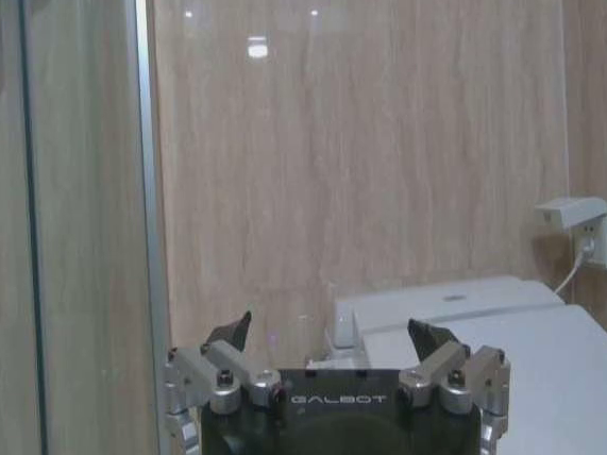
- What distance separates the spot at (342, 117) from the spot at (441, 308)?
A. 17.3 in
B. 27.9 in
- A
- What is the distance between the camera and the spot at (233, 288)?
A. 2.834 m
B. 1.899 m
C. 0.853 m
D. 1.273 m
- C
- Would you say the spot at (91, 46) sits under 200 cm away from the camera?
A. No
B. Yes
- B
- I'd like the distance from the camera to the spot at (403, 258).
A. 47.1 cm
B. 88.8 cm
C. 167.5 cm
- B
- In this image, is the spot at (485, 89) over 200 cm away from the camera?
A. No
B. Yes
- A
